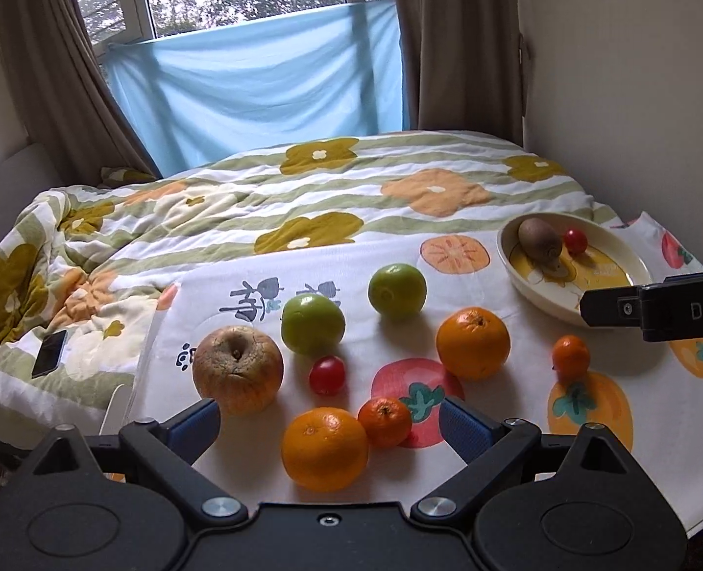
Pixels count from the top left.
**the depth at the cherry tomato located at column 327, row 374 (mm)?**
276

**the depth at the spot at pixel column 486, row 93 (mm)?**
1354

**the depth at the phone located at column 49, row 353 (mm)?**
594

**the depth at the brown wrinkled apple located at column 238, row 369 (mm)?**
241

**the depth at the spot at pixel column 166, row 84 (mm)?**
1291

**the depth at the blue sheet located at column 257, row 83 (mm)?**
1379

